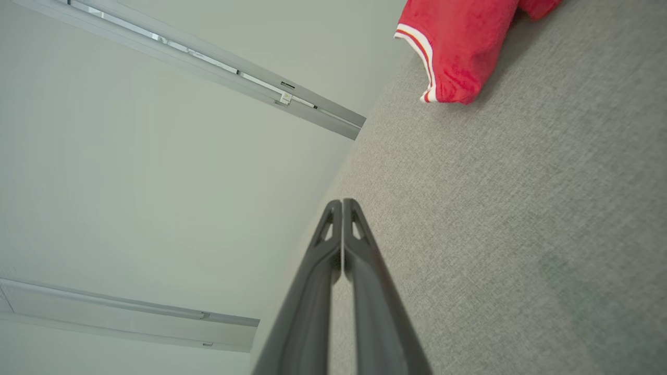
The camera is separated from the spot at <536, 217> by 14cm.
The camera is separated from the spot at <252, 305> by 113cm.
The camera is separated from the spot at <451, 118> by 22cm.
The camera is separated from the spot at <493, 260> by 15cm.
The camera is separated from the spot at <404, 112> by 30cm.
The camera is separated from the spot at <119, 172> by 73cm.
